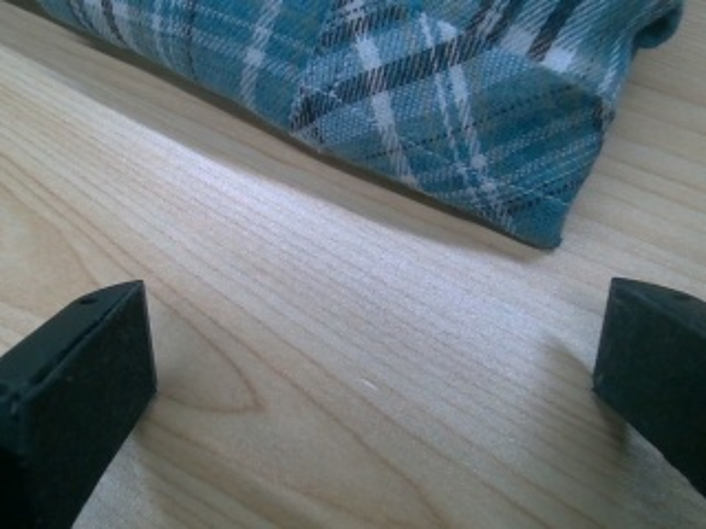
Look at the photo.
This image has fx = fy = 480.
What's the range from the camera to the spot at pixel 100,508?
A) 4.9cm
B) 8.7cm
B

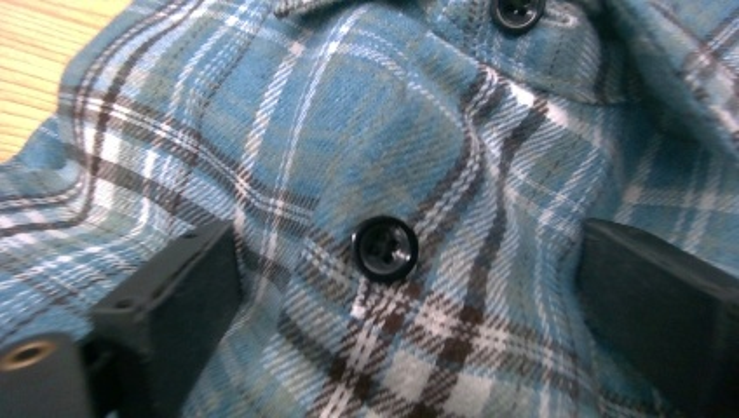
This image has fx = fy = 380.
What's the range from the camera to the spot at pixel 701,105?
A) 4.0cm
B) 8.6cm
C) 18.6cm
B

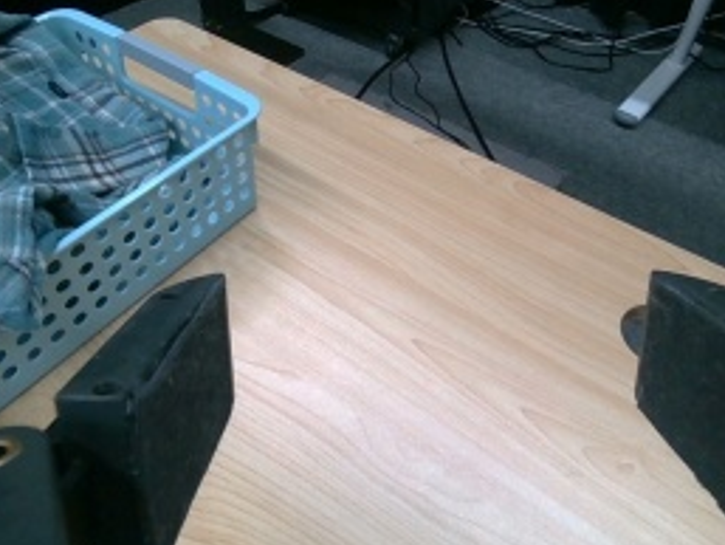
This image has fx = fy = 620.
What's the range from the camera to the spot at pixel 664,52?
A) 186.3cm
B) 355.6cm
A

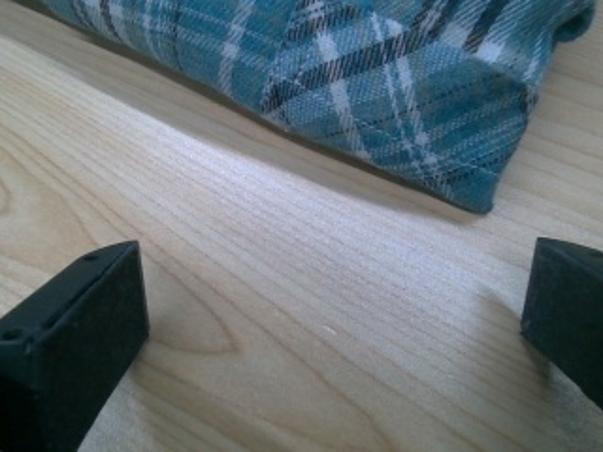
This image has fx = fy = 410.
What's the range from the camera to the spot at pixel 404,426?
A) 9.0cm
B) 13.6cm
A

